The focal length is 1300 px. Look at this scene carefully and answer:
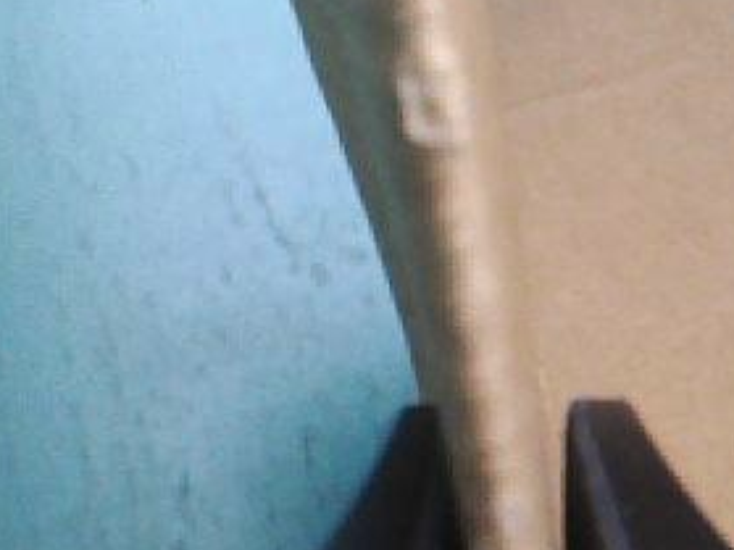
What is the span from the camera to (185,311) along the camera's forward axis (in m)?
0.356

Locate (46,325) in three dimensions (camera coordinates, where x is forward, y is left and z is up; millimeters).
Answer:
(354, 83, -12)

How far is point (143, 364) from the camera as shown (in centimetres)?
35.1

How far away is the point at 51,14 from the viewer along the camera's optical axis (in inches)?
15.02

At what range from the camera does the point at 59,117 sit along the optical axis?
0.370 metres

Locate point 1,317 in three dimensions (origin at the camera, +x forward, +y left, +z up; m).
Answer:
(0.355, 0.094, -0.010)

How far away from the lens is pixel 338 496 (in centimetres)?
34.1

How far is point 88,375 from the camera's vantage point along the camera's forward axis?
0.350 m

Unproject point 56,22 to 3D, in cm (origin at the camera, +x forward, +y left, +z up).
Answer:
(38.1, 8.8, 7.3)

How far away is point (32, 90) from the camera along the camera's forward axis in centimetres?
37.7

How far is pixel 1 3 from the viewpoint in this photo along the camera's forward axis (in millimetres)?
383

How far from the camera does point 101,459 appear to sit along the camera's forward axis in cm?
34.2
